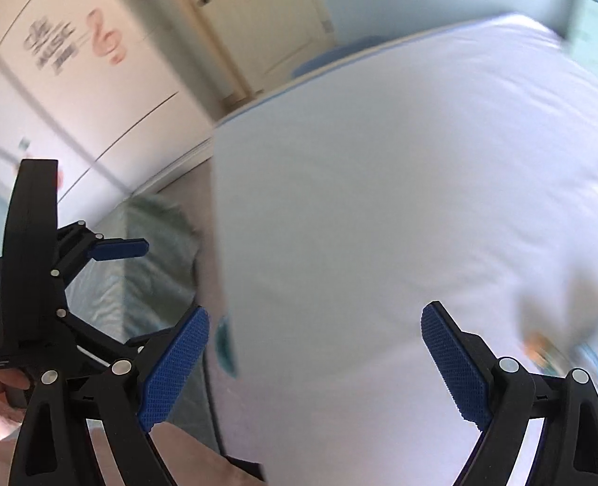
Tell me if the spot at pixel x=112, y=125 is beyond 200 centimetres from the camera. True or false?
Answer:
false
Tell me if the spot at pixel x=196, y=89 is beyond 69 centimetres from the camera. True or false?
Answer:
true
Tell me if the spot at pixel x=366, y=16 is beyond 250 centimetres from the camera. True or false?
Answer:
false
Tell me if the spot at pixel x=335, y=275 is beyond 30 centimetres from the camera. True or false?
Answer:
false
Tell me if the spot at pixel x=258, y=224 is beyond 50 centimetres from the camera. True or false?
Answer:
false
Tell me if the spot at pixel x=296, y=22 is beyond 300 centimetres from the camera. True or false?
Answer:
false
